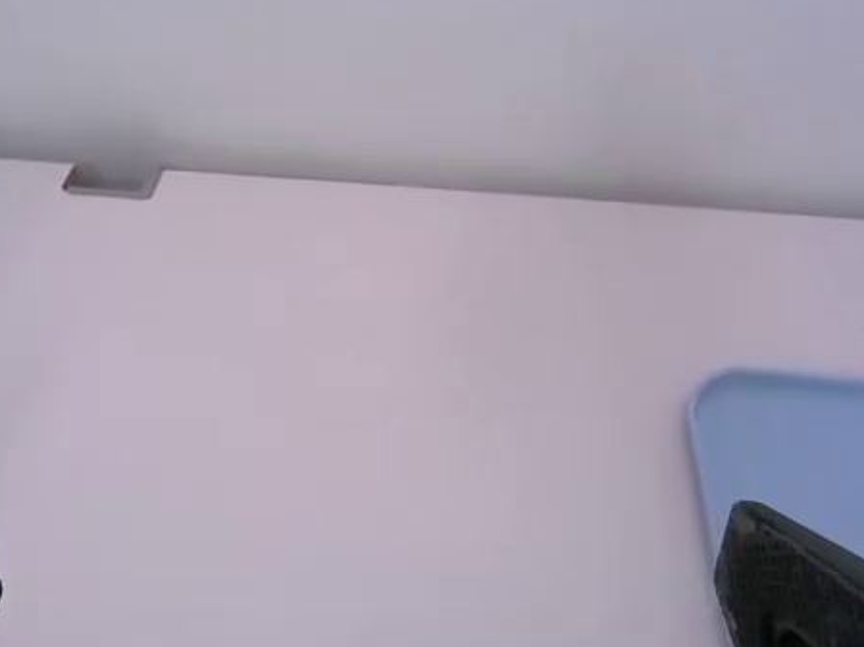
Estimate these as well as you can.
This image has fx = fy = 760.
Is the blue tray at <857, 461> right of the gripper or left of it?
Answer: right
From the fingertips, how far forward (along the gripper axis) is the blue tray at <857, 461> in inches? Digits only.
Answer: 8.5
